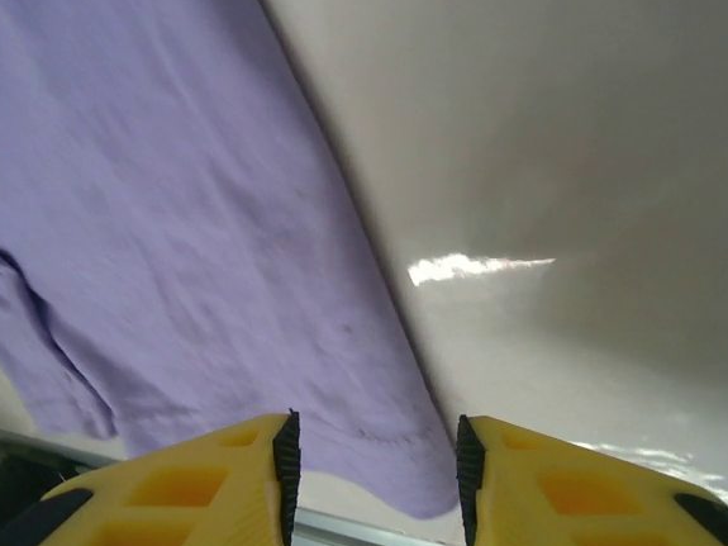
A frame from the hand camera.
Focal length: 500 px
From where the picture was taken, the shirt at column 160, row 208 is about 15.3 centimetres away.
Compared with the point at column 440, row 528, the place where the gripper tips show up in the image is higher.
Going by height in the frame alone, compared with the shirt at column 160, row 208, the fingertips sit lower.
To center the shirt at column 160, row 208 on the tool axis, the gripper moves 6.8 centimetres left and 1.7 centimetres up.
